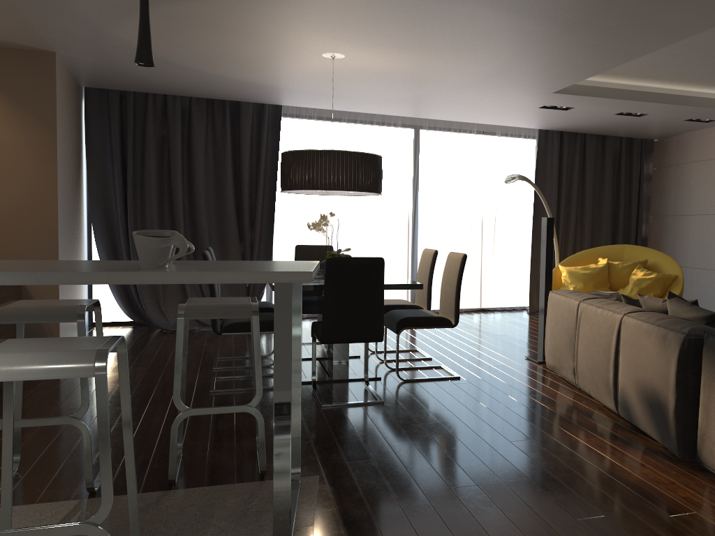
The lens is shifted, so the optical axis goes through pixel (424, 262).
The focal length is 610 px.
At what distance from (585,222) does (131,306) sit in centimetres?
595

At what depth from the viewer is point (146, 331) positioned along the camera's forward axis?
6.47 metres

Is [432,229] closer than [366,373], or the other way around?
[366,373]

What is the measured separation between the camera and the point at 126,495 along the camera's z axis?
2.60m

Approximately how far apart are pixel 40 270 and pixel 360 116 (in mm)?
6070

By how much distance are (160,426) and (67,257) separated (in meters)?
2.72

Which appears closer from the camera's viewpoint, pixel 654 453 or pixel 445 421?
pixel 654 453

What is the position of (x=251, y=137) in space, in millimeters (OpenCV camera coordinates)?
(-2001, -1434, 7097)

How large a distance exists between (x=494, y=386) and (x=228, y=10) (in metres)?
3.12

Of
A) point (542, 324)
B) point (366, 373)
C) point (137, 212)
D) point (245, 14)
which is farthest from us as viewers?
point (137, 212)

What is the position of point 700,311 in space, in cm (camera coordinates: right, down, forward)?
(154, 28, 343)

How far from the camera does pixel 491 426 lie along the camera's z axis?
362 cm

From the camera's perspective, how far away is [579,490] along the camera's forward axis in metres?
2.75

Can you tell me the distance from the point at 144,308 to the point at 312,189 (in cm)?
313

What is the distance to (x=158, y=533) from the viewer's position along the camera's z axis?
2288 mm

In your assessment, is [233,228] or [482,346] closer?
[482,346]

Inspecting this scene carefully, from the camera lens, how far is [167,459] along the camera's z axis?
3.01 meters

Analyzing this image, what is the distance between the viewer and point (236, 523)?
2.38m

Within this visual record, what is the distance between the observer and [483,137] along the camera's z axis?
8.54m

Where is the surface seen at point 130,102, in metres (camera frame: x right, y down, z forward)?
(-3.12, -1.69, 6.51)

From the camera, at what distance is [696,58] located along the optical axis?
540 centimetres

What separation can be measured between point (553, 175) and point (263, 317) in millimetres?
5242

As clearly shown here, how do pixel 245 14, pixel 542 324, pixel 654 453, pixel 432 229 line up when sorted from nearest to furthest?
1. pixel 654 453
2. pixel 245 14
3. pixel 542 324
4. pixel 432 229
